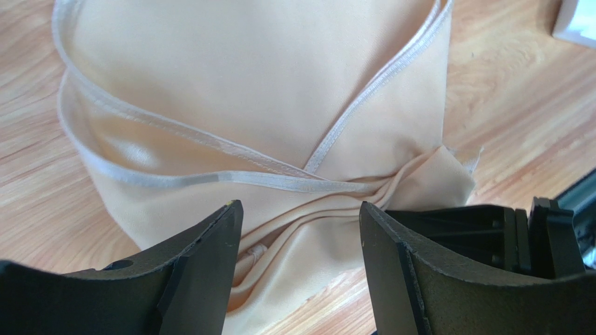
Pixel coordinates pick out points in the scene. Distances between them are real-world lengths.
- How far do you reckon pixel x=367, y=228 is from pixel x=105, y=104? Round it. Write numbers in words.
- thirteen centimetres
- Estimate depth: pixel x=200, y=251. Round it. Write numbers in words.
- nine centimetres
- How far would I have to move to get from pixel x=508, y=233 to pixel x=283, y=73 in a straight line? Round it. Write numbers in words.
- fifteen centimetres
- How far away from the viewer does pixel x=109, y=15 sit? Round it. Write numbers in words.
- thirteen centimetres
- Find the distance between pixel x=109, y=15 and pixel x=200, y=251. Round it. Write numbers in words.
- twelve centimetres
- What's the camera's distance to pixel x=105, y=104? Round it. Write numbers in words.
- fourteen centimetres
